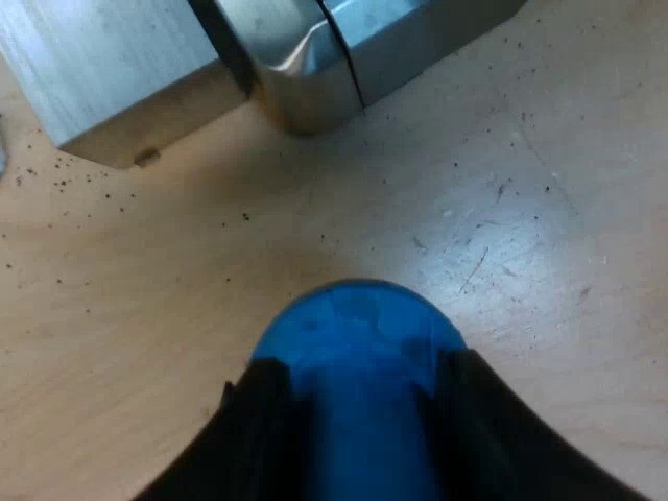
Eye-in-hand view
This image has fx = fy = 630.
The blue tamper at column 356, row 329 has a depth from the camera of 11.9 cm.
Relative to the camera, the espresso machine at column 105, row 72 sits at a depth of 17.4 cm.
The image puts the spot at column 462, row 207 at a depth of 22.3 cm.
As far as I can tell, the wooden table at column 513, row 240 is 22.3 cm from the camera.
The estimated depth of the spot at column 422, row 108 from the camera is 22.3 cm.
